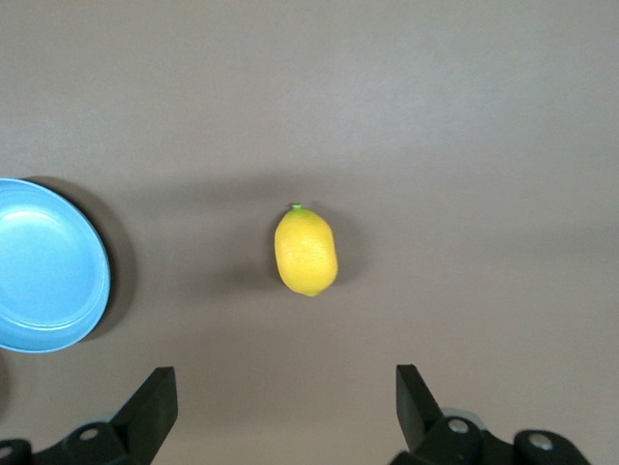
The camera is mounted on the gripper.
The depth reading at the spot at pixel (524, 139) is 373 mm.
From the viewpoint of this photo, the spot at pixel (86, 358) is 452 mm away.
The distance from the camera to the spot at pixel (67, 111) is 385 mm.
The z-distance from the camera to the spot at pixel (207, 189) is 398 mm.
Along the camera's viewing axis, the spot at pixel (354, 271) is 413 mm out.
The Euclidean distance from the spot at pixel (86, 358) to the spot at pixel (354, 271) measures 342 mm.
